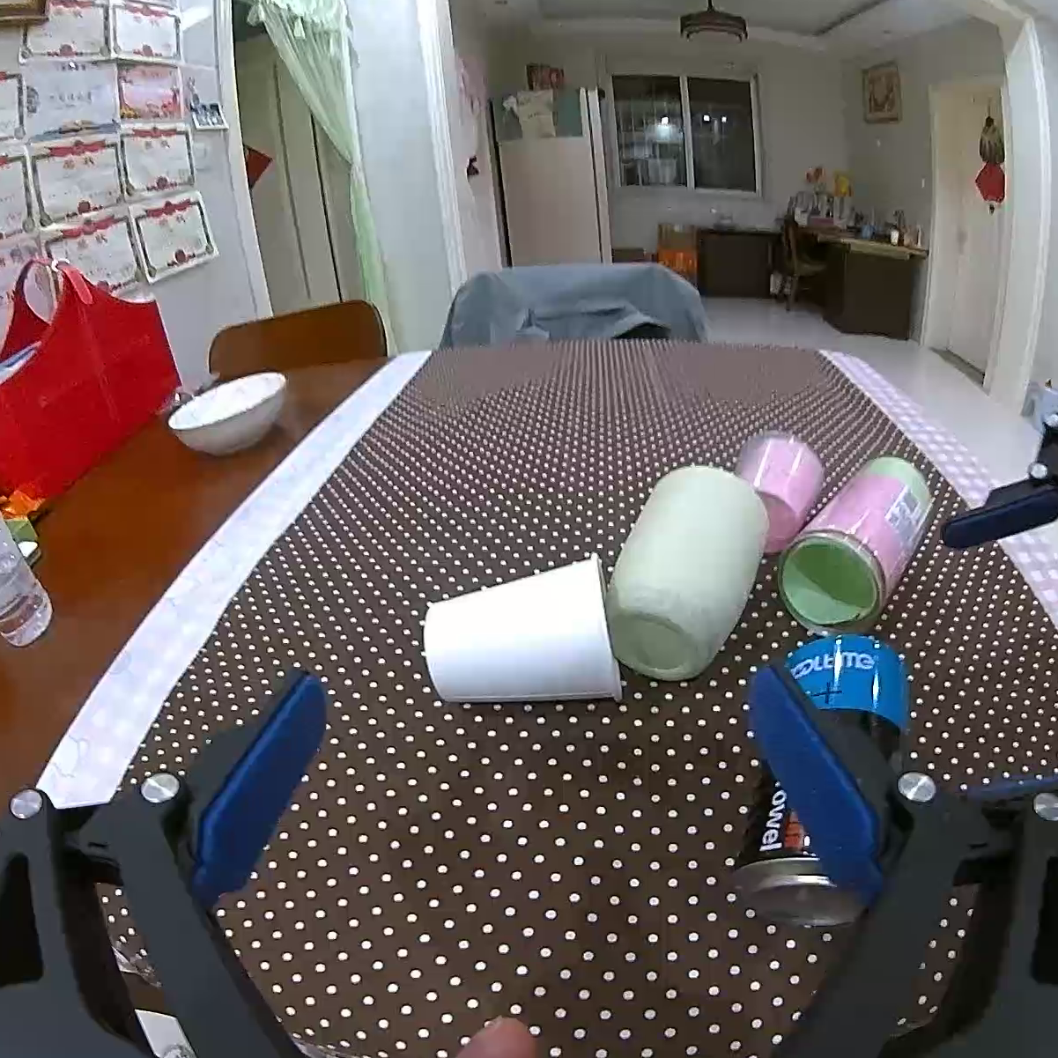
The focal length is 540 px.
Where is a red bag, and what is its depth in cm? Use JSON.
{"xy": [77, 388], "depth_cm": 60.3}
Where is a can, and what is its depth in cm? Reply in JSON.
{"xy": [871, 686], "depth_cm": 17.8}
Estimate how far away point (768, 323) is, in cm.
351.8
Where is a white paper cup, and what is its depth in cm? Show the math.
Location: (522, 634)
Opposite edges: (507, 583), (529, 701)
Size in the image = sqrt((529 - 507)^2 + (701 - 583)^2) = 120 px
Physical size ≈ 5.7 cm
Distance = focal length * physical size / size in the image = 540 * 5.7 / 120 = 25.6 cm
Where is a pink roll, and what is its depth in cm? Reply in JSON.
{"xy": [782, 484], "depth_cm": 32.5}
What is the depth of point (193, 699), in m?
0.277
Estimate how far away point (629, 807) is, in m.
0.214
